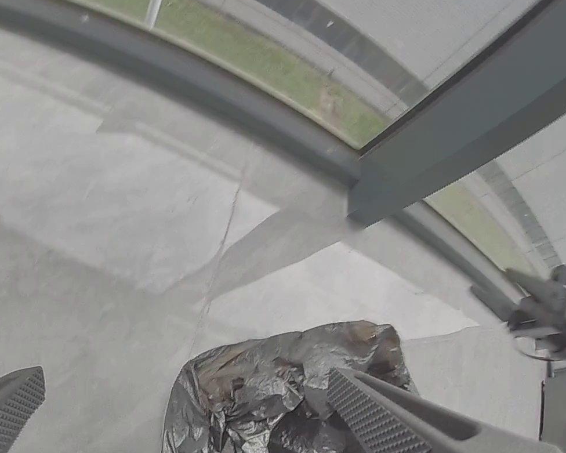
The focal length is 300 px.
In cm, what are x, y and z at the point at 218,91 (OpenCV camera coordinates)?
(-11.6, -27.1, 56.5)

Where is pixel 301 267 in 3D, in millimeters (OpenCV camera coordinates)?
(37, 76, 579)

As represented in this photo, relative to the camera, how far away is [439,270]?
89.2 centimetres

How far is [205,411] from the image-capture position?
0.174 metres

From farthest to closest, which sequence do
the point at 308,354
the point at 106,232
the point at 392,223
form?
the point at 392,223, the point at 106,232, the point at 308,354

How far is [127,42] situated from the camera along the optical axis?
1.577ft

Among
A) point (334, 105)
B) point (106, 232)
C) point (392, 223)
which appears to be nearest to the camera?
point (106, 232)

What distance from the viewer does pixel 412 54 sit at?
53.1 centimetres

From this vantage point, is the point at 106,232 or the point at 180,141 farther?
the point at 180,141

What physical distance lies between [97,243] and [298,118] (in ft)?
1.646

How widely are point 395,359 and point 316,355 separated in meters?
0.101

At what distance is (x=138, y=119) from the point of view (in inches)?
19.07

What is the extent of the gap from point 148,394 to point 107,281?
0.548 ft

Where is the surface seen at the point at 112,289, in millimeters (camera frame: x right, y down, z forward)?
(-227, 90, 361)

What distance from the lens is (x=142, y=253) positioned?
0.406m

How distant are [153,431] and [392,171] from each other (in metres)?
0.629

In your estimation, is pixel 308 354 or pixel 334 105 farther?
pixel 334 105

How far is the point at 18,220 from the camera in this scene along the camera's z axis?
30.6 cm

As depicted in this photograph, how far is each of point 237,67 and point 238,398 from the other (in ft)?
1.998

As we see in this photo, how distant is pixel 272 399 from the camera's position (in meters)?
0.184

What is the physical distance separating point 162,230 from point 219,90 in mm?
316

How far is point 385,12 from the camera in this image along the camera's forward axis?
1.543ft

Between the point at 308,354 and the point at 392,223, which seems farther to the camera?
the point at 392,223
